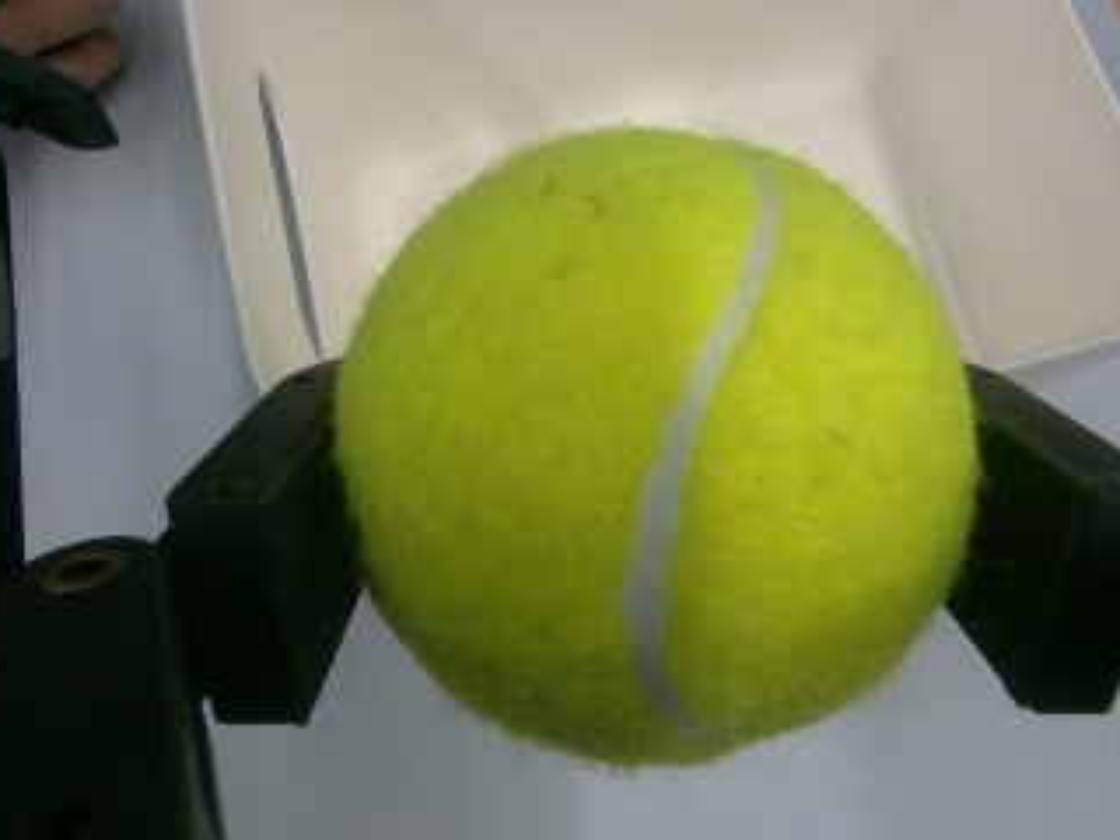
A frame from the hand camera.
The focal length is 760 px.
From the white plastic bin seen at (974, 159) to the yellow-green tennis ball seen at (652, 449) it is twelve inches.
